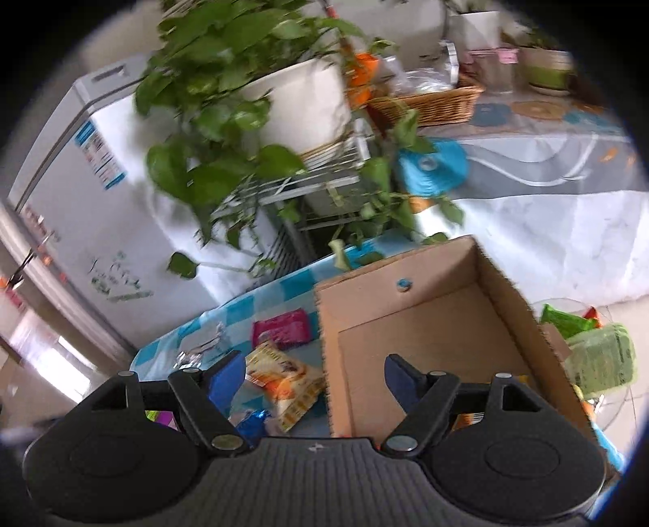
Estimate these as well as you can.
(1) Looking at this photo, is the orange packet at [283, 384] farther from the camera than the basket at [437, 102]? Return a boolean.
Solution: false
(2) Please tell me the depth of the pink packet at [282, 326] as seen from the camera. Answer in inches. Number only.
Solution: 16.2
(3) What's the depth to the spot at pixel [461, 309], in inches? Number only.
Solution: 12.5
